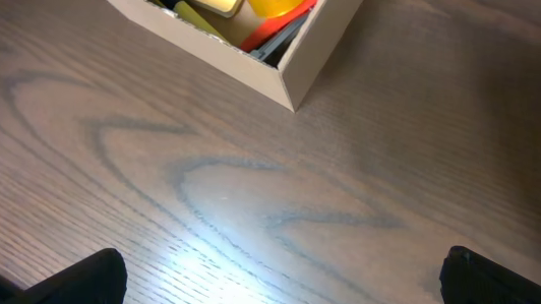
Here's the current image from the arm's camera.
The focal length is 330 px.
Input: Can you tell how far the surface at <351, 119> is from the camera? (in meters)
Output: 0.281 m.
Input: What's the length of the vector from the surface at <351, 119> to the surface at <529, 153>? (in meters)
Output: 0.143 m.
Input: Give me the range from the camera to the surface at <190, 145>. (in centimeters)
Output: 30.1 cm.
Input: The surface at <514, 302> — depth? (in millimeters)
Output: 63 mm.
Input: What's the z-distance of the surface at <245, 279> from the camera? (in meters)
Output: 0.280 m.
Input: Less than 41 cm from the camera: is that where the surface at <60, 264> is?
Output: Yes.
